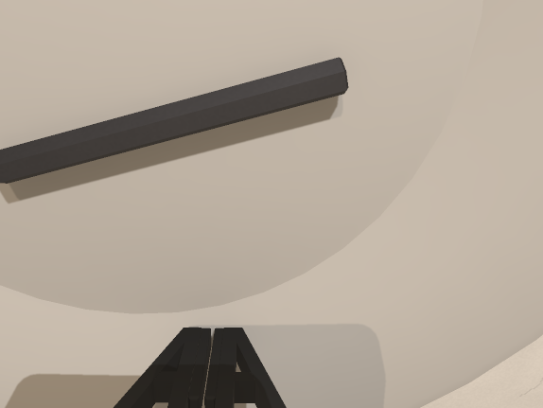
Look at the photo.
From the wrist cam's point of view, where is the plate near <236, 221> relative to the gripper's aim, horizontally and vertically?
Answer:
6 mm to the right and 32 mm up should do it.
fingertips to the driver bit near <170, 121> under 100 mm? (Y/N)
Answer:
Y.
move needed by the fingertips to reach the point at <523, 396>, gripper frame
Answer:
99 mm to the right, 35 mm down and 27 mm forward from the fingertips.
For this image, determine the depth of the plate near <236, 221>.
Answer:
Looks like 110 mm.
